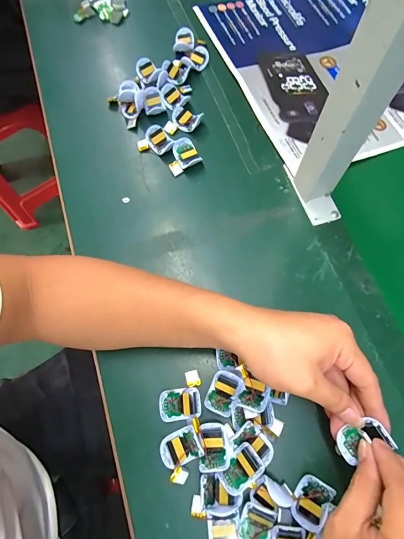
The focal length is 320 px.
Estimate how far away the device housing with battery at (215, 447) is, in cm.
31.5
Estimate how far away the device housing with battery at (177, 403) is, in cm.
33.2
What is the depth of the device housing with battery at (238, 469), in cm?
30.9
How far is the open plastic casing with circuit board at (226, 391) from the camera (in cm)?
33.5
